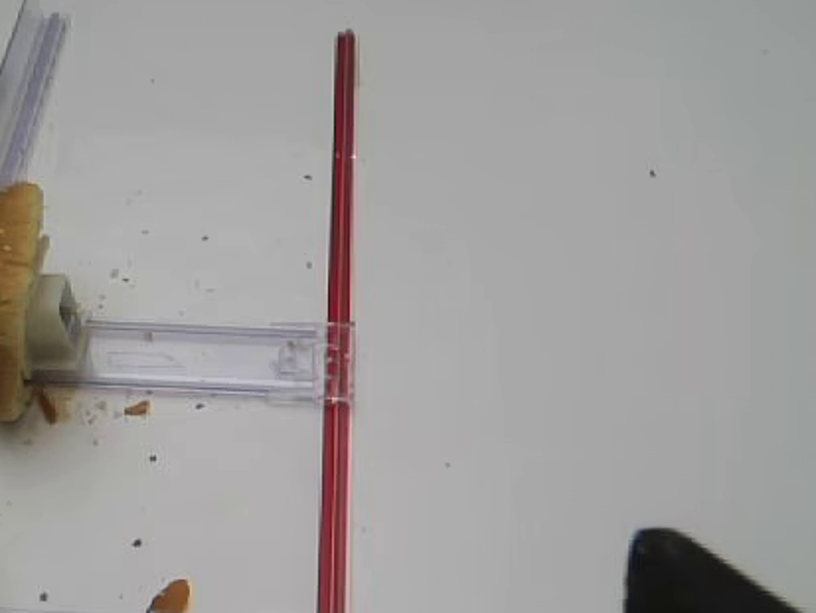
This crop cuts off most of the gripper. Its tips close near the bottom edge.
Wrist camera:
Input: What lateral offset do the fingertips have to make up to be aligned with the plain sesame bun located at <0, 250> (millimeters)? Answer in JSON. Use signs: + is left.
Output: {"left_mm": 100}
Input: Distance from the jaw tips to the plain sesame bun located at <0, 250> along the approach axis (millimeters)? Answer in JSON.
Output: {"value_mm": 232}
